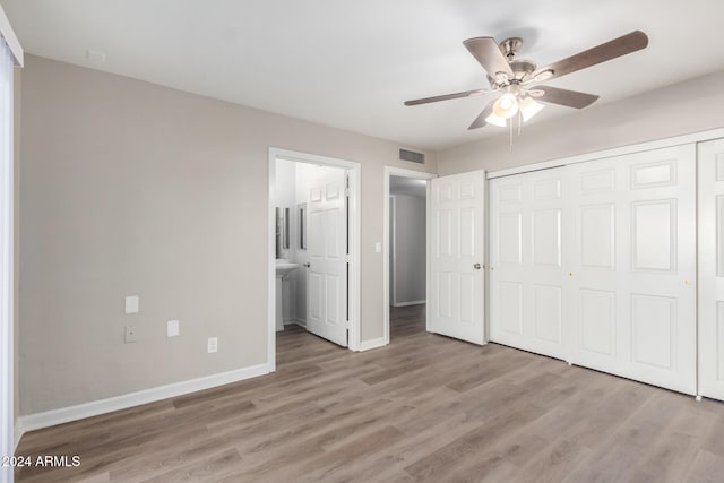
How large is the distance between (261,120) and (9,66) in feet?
5.97

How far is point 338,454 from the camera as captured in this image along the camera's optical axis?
204 centimetres

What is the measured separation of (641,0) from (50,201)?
382 centimetres

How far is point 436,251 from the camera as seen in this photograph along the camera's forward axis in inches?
186

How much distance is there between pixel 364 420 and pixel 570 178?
302 cm

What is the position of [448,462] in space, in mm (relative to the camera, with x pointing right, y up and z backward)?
(496, -1265, -1970)

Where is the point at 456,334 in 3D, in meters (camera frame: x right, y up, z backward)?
(1.21, -1.19, -4.41)

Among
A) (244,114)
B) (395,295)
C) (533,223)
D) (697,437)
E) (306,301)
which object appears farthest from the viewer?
(395,295)

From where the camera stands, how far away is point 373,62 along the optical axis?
2.46 m

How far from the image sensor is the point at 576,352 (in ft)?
11.3

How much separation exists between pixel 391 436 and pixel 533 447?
0.86 meters

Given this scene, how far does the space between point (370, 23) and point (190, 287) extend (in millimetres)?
2420

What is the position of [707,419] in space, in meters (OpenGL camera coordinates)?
(2.43, -1.25, -2.42)

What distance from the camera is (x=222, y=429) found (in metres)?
2.31

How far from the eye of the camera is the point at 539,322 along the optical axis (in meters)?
3.79

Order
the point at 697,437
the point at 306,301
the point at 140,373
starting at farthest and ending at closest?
the point at 306,301 > the point at 140,373 > the point at 697,437

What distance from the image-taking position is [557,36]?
7.00 feet

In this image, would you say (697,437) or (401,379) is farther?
(401,379)

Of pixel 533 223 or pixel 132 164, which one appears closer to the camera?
pixel 132 164

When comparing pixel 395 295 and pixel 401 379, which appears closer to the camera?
pixel 401 379

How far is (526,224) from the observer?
3.91 metres

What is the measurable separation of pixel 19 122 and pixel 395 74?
2596 mm

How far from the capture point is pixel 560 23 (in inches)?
79.0
